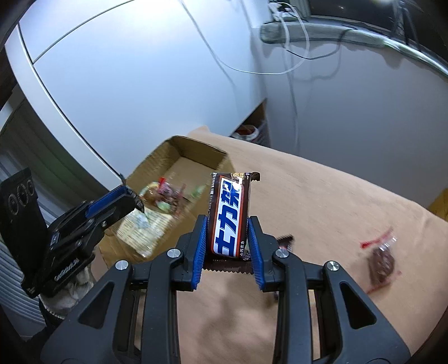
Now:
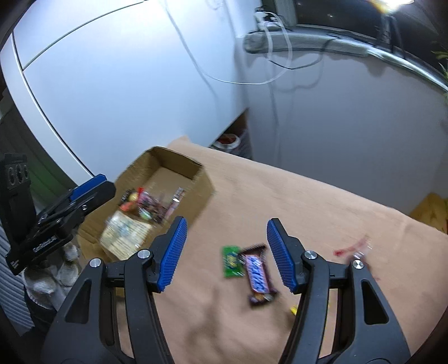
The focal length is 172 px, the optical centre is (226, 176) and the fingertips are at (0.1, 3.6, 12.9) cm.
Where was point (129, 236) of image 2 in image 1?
[148, 228]
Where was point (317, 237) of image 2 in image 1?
[341, 228]
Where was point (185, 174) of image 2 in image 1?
[207, 164]
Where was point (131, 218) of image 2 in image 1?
[150, 209]
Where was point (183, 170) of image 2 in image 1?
[205, 160]
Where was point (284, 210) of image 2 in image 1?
[308, 199]
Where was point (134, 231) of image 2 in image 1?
[154, 222]
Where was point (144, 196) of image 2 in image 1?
[164, 186]
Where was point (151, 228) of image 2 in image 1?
[171, 219]
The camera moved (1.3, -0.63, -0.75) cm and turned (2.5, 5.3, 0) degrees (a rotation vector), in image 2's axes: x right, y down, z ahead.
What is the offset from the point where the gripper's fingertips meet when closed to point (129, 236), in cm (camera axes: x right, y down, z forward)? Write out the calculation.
Match in image 1: (148, 228)
Lens distortion: too large to triangulate
Estimated depth ≈ 23.8 cm
Right of the camera ≈ -16.0 cm
Down from the camera ≈ 9.9 cm
Offset = (right, down, depth) - fingertips = (-16.0, 9.9, 23.8) - (0.1, 3.6, 12.9) = (-16.1, 6.3, 10.9) cm
Between the fingers? no
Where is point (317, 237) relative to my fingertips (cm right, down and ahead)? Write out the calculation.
Match in image 1: (341, 228)
Lens distortion: too large to triangulate
Estimated depth ≈ 21.3 cm
Right of the camera ≈ 13.2 cm
Down from the camera ≈ 8.8 cm
Offset = (right, down, depth) - fingertips = (13.2, 8.8, 21.3) - (0.1, 3.6, 12.9) = (13.1, 5.2, 8.4) cm
Between the fingers? no
